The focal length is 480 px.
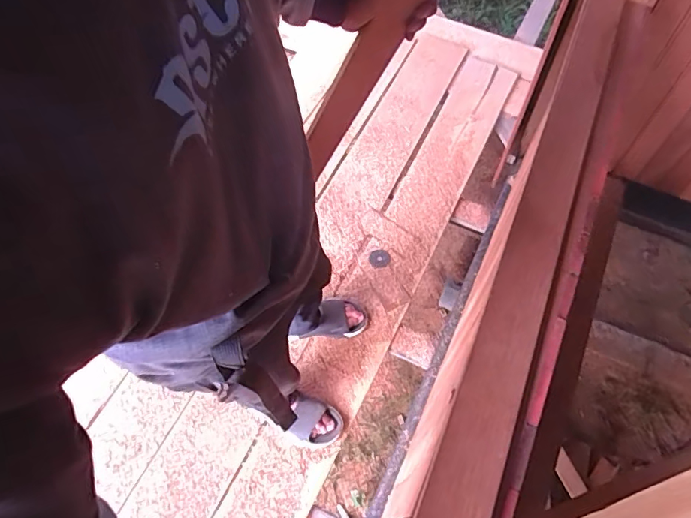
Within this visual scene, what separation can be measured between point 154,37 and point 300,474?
1116mm

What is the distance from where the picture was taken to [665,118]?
1.21m

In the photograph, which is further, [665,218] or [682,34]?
[665,218]

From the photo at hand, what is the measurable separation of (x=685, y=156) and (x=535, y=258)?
1.00 m

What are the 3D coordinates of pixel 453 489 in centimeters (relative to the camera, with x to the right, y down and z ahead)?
(10.3, 21.9, 44.8)

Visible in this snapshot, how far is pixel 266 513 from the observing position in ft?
3.65

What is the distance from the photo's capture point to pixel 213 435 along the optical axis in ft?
3.94

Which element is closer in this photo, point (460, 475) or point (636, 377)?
point (460, 475)

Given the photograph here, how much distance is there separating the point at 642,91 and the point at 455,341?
32.43 inches

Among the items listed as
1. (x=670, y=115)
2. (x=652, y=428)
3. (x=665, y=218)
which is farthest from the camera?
(x=652, y=428)

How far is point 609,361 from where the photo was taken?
1968 mm

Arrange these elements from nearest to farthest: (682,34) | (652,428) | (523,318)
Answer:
(523,318) < (682,34) < (652,428)

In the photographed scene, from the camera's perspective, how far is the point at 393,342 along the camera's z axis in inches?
51.34

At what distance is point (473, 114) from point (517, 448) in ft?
4.66

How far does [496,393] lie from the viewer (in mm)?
487

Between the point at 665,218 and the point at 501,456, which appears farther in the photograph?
the point at 665,218

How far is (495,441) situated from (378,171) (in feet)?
3.94

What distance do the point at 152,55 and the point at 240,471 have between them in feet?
3.73

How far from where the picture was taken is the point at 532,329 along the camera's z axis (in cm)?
51.6

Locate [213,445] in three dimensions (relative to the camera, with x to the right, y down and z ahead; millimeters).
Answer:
(-318, 455, 1190)

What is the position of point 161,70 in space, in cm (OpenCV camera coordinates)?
(-7.7, -8.0, 20.8)

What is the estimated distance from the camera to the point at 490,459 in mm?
458

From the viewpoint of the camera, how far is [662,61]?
112.7 cm
